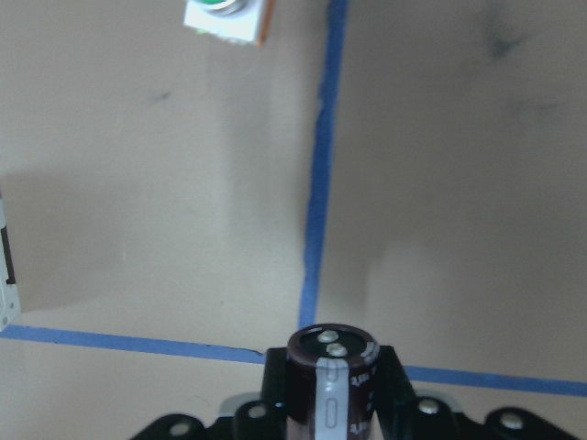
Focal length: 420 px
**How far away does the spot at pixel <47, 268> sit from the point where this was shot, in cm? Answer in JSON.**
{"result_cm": 24.8}

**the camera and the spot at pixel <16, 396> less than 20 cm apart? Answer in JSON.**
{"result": false}

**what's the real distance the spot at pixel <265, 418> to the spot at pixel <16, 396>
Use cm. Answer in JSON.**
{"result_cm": 24.7}

